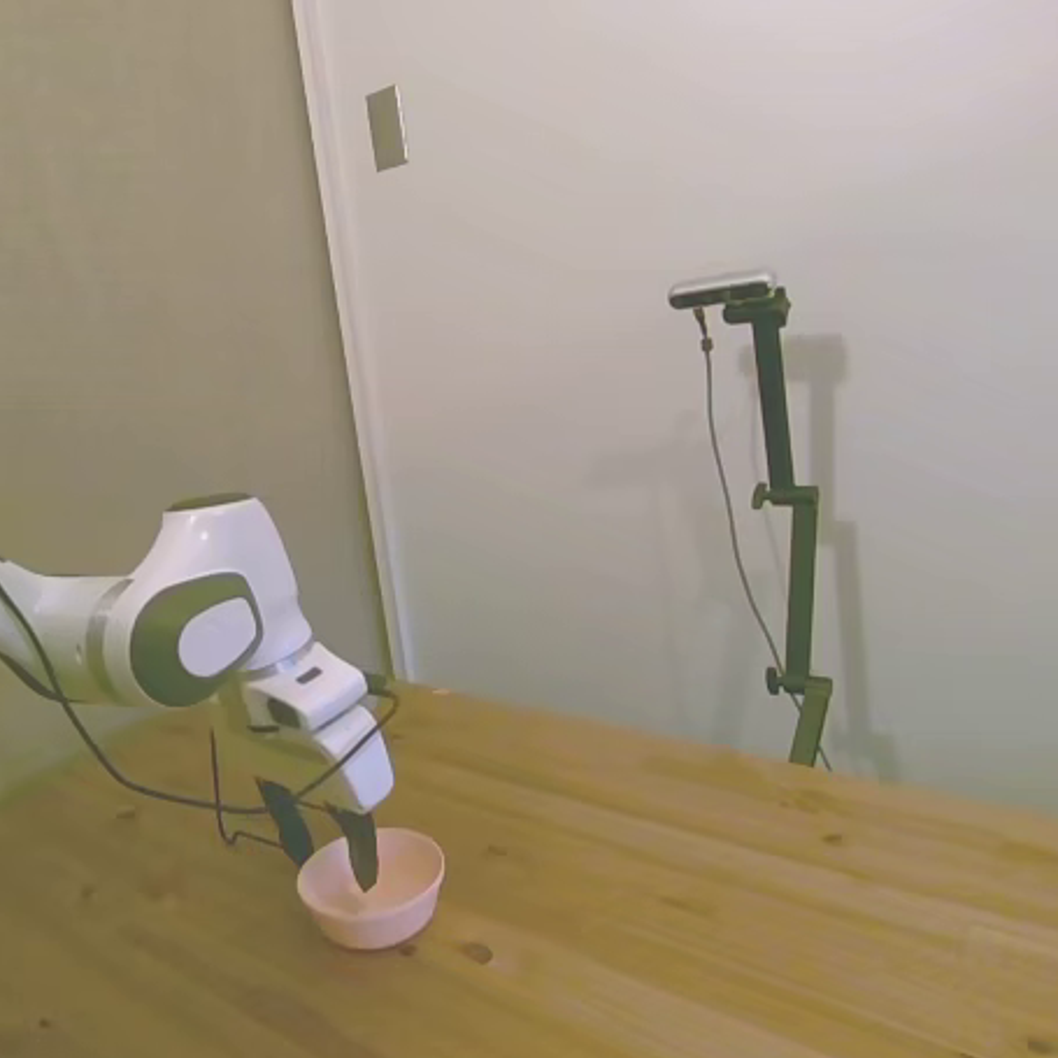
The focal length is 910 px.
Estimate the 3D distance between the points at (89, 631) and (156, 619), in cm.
5.8
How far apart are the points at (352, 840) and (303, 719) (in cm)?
13.3
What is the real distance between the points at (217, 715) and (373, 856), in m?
0.184
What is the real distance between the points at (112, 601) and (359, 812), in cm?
26.4
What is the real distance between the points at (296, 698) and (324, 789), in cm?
8.9
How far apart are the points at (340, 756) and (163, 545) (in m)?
0.202
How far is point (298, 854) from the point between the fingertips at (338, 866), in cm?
4.3
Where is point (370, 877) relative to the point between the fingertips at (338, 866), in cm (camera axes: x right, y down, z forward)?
3.1, -0.2, -3.6
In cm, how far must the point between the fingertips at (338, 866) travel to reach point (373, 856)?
5.6
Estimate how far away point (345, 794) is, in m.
0.704
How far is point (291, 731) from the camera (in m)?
0.702
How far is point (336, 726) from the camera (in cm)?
68.9
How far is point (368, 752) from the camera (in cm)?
69.6
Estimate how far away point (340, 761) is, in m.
0.681
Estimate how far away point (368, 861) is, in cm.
76.2
